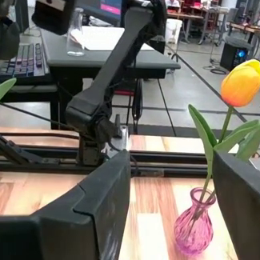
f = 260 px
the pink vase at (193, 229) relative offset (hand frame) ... Right by 59 mm, then down by 243 mm, then forward by 215 mm
